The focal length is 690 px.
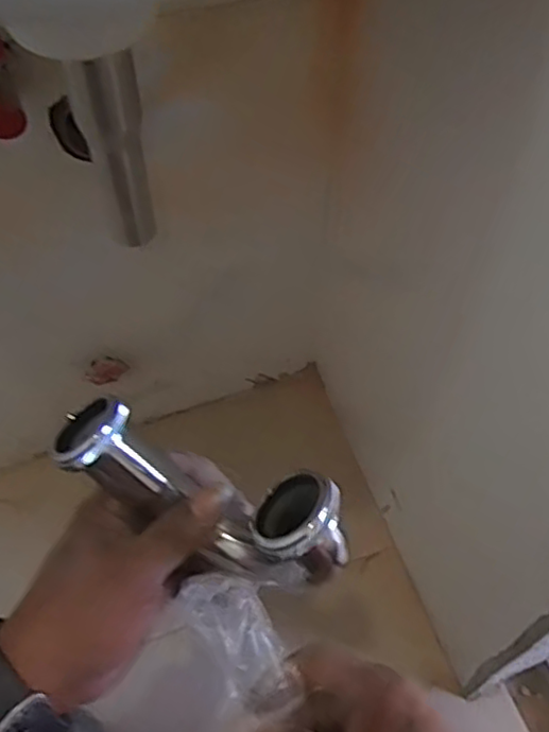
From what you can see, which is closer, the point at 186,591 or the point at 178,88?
the point at 186,591

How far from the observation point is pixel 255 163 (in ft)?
2.62

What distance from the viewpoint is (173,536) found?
13.13 inches

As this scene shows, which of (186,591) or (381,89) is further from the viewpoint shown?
(381,89)

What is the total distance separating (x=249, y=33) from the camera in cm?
67.2

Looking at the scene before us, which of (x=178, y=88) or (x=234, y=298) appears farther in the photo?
(x=234, y=298)

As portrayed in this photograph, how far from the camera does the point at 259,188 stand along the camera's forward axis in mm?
823

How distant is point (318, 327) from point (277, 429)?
0.17 m

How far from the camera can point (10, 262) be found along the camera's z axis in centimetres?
73.1

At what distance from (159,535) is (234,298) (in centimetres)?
59.4

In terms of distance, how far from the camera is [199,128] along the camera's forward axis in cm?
72.6

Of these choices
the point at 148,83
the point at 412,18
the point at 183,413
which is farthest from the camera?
the point at 183,413

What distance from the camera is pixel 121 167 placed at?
42.5 centimetres

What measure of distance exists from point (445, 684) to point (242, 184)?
62.8cm

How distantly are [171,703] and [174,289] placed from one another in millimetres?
476

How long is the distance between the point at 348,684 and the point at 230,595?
0.07m

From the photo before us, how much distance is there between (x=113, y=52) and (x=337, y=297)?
0.63m

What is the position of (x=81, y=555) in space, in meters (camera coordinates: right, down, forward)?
(-0.093, 0.091, 0.335)

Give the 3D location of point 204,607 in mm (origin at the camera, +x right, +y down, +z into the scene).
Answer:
(-36, 126, 360)

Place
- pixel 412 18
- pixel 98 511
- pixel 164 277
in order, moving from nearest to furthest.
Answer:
pixel 98 511 < pixel 412 18 < pixel 164 277

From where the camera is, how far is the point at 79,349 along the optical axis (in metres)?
0.85

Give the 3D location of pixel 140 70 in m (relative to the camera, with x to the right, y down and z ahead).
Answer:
(-0.118, -0.262, 0.613)

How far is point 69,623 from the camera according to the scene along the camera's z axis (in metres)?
0.32
